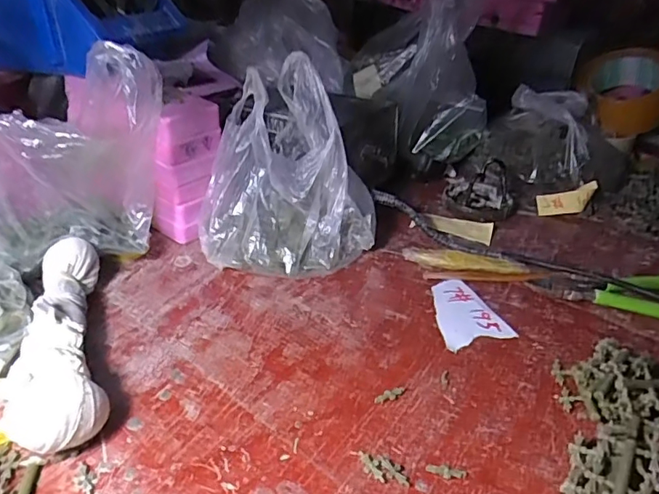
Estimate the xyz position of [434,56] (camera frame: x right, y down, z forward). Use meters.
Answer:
(0.100, -0.182, 0.486)

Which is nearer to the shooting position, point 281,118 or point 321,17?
point 281,118

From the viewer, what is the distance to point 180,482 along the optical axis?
0.256 m

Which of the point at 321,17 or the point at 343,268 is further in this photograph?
the point at 321,17

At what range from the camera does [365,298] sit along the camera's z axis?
0.390 meters

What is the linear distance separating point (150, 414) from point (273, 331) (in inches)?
3.82

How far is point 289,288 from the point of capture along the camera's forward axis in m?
0.395

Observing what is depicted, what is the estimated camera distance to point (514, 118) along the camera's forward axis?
595 millimetres

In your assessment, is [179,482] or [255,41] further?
[255,41]

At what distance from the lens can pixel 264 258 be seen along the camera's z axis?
394mm

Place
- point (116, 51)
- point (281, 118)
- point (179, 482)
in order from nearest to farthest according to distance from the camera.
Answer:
point (179, 482) < point (116, 51) < point (281, 118)

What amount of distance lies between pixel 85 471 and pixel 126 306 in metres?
0.132

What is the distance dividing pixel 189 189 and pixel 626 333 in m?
0.355

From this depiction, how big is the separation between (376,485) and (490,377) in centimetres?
11.3

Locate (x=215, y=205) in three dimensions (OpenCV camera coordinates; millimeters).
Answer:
(-91, -33, 405)

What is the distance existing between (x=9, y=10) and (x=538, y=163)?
0.522 metres

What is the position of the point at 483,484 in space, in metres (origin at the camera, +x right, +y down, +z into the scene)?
(0.080, 0.123, 0.264)

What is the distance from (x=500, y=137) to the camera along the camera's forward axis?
23.35 inches

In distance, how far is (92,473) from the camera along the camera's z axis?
256 mm

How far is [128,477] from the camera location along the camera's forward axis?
10.08 inches

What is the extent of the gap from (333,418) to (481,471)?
0.084 metres

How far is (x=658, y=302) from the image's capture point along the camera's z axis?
0.392 m

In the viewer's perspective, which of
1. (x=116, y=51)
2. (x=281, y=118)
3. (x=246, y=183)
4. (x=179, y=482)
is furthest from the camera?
(x=281, y=118)
